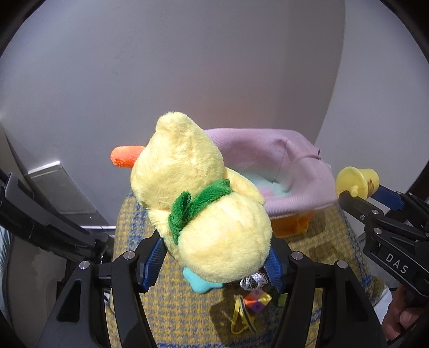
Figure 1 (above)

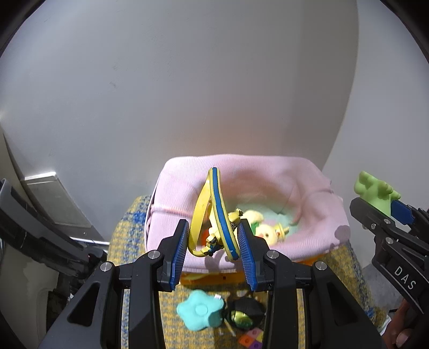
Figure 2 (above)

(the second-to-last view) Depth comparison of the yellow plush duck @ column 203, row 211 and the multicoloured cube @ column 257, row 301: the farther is the multicoloured cube.
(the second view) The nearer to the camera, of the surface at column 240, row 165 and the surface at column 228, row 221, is the surface at column 228, row 221.
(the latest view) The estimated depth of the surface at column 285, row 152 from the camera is 41.3 centimeters.
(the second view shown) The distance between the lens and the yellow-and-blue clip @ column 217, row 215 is 10.7 centimeters.
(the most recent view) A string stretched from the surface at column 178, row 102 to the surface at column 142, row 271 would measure 32.0 centimeters.
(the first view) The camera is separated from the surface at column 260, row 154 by 34.3 centimeters.
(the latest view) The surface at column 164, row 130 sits 34.4 centimeters from the camera.
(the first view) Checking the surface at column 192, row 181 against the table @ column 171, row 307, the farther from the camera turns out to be the table @ column 171, row 307.
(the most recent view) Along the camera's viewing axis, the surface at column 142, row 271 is 6.1 centimeters out.
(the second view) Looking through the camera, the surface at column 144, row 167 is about 40.9 centimeters away.
